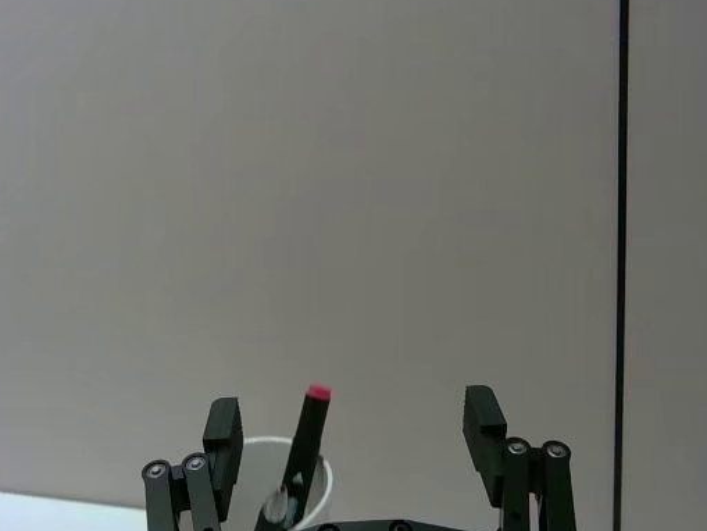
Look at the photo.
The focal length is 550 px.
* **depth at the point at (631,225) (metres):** 0.286
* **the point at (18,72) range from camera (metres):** 0.353
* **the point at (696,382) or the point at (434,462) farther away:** point at (434,462)
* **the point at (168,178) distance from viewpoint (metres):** 0.350
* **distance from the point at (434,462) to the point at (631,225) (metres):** 0.188
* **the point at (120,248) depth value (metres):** 0.375
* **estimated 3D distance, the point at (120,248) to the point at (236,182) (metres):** 0.104
